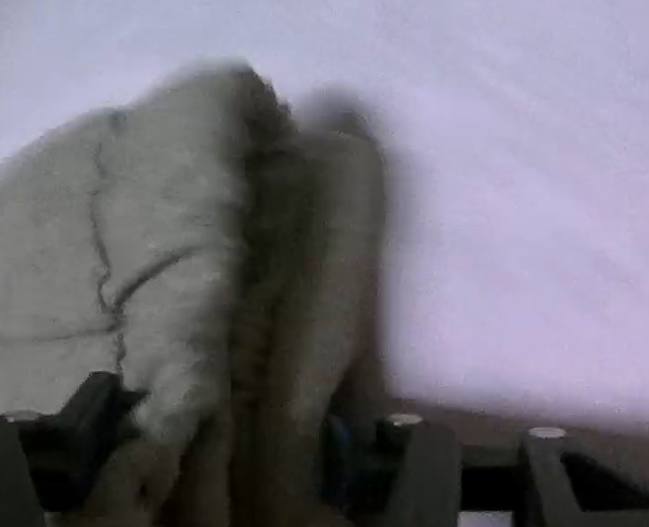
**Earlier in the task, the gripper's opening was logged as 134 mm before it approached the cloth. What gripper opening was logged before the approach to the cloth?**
The logged gripper opening was 134 mm.

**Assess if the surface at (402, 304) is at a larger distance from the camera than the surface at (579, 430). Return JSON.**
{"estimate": true}

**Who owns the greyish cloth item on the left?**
Can't tell from the photo.

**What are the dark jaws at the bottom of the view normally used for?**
They are used for gripping and holding objects.

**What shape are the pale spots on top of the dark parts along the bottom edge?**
Rounded, like flattened ovals.

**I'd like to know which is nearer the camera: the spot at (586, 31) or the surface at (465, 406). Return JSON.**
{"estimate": "surface at (465, 406)"}

